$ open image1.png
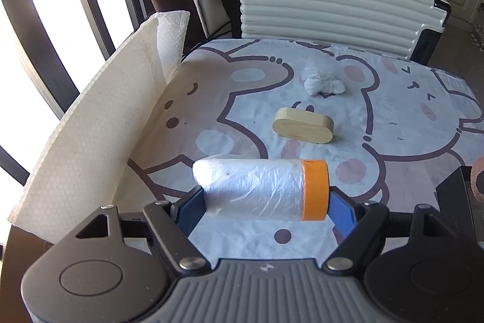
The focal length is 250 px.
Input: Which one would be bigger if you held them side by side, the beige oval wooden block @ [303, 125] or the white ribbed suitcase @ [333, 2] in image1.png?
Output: the white ribbed suitcase
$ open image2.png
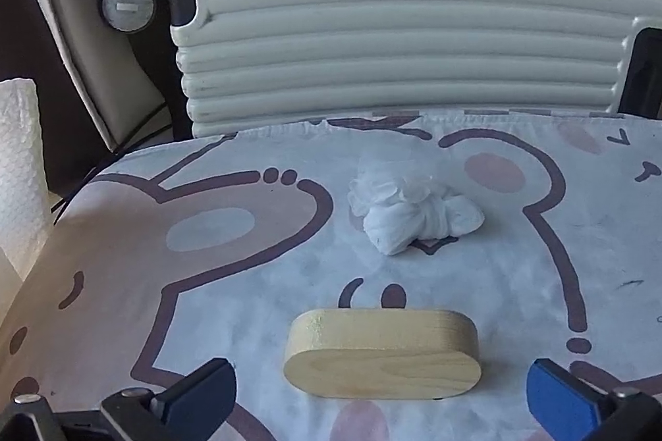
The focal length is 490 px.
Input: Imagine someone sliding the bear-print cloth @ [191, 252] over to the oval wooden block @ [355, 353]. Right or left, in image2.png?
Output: right
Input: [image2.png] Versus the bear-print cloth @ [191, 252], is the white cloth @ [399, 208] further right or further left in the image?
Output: right
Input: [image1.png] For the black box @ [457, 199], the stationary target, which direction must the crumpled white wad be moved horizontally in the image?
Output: right
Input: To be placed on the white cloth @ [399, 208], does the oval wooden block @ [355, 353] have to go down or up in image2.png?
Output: up
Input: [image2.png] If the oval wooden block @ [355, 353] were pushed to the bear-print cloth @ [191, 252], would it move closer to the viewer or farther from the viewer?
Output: farther
